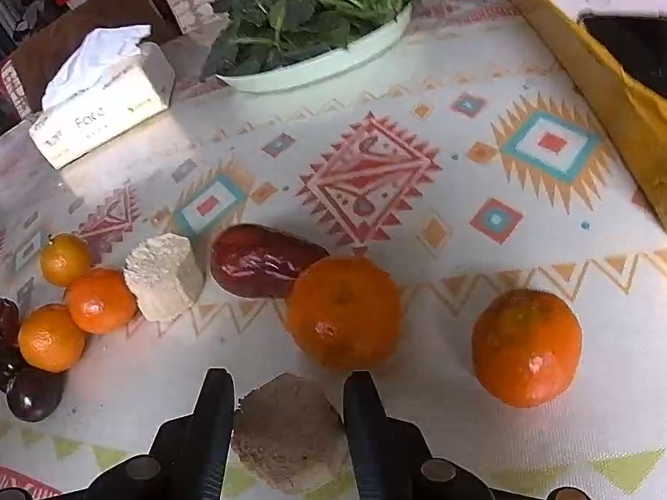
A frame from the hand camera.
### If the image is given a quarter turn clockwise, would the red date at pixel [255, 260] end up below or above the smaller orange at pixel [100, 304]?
below

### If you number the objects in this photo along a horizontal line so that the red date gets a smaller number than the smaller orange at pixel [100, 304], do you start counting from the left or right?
right

